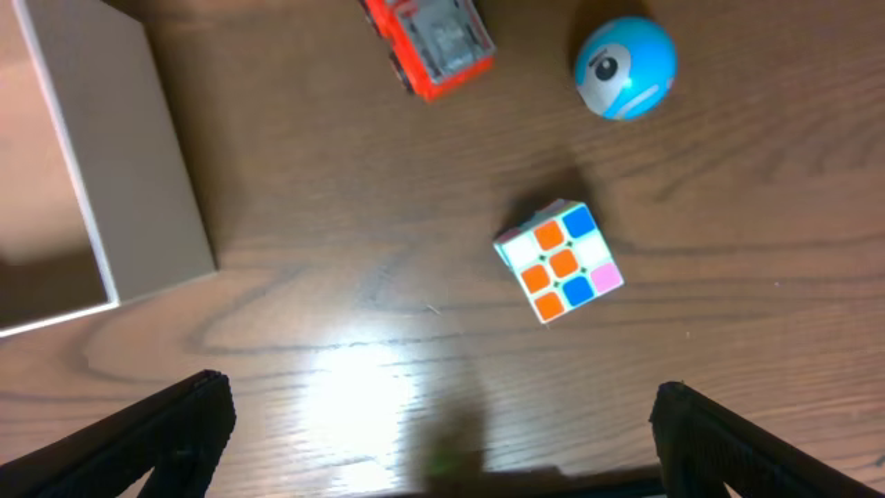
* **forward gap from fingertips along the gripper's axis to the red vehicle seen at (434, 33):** 19.2cm
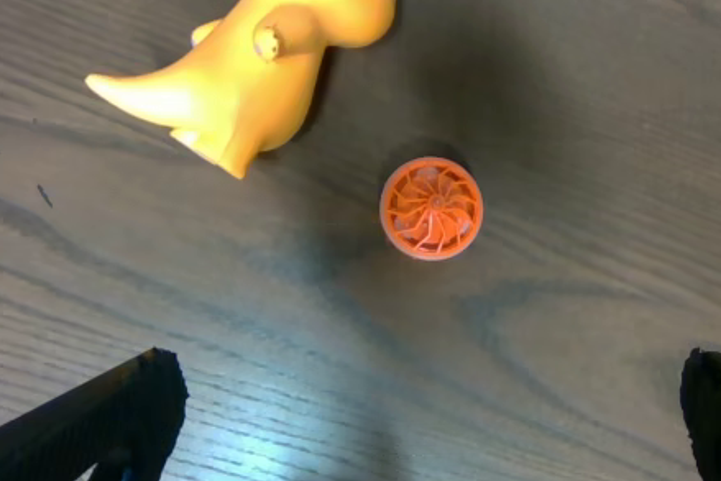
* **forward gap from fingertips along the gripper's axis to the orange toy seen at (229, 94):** 14.9cm
